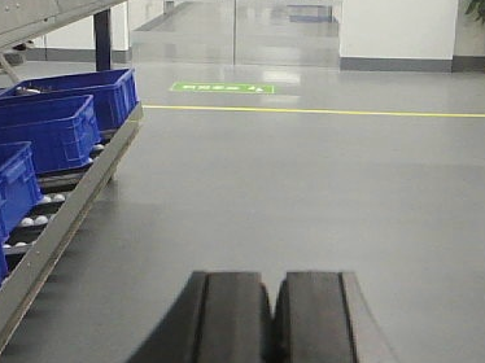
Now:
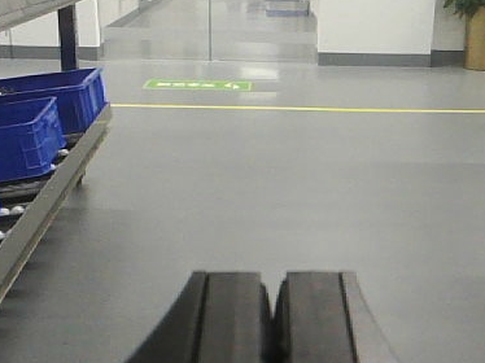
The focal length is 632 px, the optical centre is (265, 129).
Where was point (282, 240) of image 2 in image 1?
[304, 235]
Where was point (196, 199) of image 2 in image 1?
[221, 195]
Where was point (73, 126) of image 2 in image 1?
[107, 123]
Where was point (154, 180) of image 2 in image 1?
[182, 177]
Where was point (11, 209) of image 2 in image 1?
[52, 197]
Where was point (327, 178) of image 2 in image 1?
[348, 177]
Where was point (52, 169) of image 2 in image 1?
[89, 162]
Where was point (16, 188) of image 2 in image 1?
[57, 178]
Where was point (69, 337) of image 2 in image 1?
[104, 319]
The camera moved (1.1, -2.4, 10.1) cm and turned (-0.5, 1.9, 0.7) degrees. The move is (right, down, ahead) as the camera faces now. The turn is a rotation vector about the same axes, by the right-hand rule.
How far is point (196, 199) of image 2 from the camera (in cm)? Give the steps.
Match in image 1: (221, 195)
Lens distortion: small
Corrected for the turn = (221, 195) rotated by (0.5, -1.9, -0.7) degrees = (201, 190)
Parallax in y = 190 - 199 = -9 px, too small to triangulate
Depth by eye ~ 254.4 cm
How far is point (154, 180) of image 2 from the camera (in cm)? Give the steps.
Match in image 1: (182, 177)
Lens distortion: small
Corrected for the turn = (182, 177) rotated by (0.5, -1.9, -0.7) degrees = (161, 173)
Parallax in x = 161 - 154 = 7 px, too small to triangulate
Depth by eye ~ 272.2 cm
